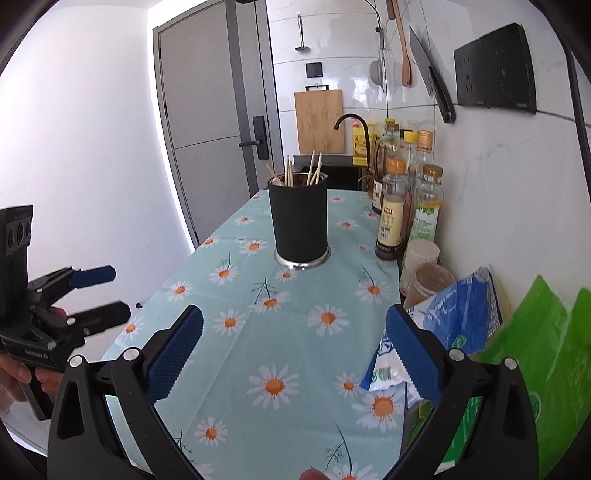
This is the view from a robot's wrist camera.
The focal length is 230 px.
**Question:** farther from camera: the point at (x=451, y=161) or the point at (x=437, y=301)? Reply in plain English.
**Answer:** My answer is the point at (x=451, y=161).

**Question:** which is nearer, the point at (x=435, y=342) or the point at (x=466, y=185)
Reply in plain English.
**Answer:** the point at (x=435, y=342)

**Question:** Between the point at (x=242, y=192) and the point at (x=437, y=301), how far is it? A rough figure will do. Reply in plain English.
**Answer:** Approximately 1.46 metres.

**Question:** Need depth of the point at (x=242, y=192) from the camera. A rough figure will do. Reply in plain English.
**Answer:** Roughly 1.51 metres from the viewpoint.

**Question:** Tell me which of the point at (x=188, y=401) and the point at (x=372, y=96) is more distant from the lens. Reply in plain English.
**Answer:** The more distant is the point at (x=372, y=96).

